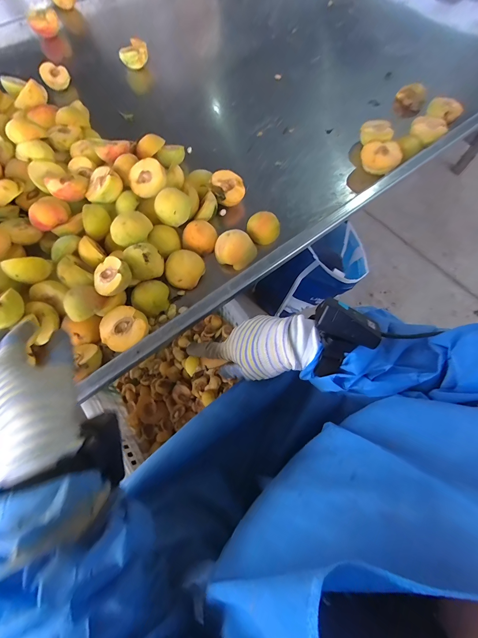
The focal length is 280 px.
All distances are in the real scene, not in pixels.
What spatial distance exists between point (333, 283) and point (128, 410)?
1.764ft

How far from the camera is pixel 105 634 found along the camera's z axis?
0.21 m

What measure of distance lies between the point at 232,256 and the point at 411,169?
0.37 m

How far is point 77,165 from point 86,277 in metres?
0.23

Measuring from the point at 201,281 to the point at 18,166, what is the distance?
37.0 cm

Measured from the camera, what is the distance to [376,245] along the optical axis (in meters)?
0.93

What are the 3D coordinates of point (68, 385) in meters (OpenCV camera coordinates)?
(-0.168, 0.065, 0.279)

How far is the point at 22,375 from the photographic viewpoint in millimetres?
260

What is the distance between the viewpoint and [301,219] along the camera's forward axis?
0.54 metres

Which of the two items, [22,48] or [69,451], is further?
[22,48]

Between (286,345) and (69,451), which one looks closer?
(69,451)

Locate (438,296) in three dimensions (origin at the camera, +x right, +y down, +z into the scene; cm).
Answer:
(60.1, -6.7, 85.2)

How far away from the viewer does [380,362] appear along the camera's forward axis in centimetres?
31.5

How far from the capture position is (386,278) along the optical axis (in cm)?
88.8

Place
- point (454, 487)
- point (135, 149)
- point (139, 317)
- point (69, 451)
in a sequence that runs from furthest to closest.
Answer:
point (135, 149) > point (139, 317) > point (69, 451) > point (454, 487)

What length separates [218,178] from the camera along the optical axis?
1.648ft

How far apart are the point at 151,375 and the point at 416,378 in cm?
55.3

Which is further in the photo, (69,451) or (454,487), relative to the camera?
(69,451)

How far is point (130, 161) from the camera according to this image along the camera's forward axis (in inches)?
18.90

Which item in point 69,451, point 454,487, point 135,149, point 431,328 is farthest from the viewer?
point 135,149

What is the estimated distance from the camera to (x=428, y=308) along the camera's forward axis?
84.2 cm

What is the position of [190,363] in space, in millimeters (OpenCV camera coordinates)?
(-71, 66, 415)

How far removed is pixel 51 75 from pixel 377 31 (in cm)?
74.1
